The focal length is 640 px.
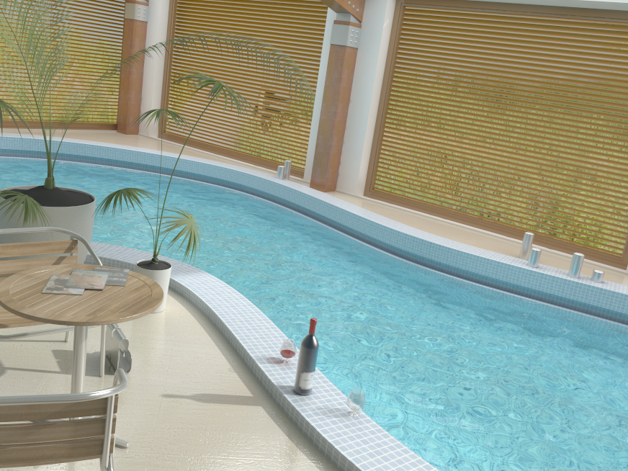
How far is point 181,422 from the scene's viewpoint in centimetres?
326

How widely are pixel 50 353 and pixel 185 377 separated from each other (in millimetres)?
807

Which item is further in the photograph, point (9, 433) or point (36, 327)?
point (36, 327)

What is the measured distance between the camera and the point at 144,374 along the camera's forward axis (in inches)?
145

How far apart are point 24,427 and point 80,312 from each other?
0.64 metres

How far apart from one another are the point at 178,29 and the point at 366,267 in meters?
7.62

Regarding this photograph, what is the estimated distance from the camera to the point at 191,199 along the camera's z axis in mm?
9233

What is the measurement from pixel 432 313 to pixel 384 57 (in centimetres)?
479

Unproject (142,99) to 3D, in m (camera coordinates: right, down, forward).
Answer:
(-3.39, -2.71, 12.69)

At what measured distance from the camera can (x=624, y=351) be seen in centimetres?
585

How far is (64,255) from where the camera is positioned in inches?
180

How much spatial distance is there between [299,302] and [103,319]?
333cm

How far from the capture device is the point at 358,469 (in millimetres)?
2954

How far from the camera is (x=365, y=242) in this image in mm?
8300

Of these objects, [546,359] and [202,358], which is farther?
[546,359]

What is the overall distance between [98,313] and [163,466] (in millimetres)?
789

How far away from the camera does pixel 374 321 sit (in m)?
5.67

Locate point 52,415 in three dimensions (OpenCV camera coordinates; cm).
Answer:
(-85, 59, 209)

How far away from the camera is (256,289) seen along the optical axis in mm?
6024

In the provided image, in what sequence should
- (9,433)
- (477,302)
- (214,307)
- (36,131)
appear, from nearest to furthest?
(9,433)
(214,307)
(477,302)
(36,131)

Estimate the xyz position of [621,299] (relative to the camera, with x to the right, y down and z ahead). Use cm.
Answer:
(315, 66, 651)

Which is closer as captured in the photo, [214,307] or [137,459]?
[137,459]

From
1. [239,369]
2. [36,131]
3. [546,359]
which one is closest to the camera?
[239,369]
